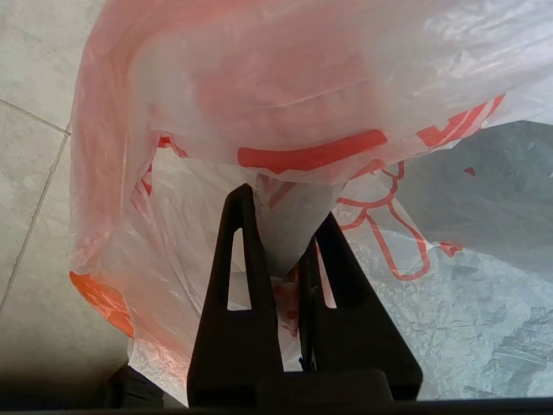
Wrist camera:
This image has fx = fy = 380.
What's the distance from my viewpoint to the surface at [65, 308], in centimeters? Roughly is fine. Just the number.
44
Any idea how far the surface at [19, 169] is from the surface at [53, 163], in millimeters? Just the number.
35
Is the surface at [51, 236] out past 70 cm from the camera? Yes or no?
no
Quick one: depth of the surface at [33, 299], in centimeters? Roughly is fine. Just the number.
43
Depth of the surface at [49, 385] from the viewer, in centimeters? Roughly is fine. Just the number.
50
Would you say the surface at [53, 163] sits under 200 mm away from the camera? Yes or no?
no
